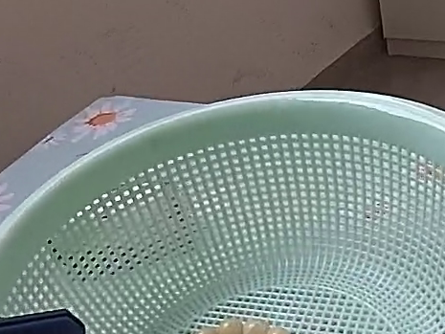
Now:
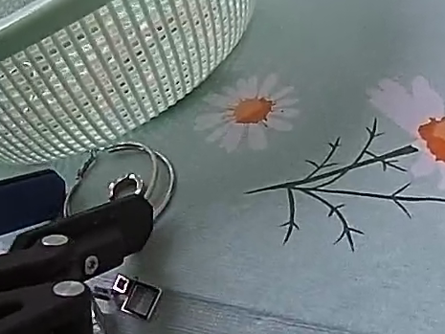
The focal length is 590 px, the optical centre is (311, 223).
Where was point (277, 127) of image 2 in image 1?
out of view
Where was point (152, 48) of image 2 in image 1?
out of view
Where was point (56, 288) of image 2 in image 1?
moved
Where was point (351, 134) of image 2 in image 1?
out of view
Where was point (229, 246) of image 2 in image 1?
out of view
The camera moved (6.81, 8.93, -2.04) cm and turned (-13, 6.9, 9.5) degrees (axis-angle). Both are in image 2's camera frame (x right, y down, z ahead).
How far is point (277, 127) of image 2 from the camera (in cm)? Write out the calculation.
In image 1: out of view, so can't triangulate
Depth ≈ 21.0 cm
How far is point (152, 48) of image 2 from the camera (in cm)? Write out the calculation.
In image 1: out of view, so can't triangulate
Depth ≈ 18.7 cm
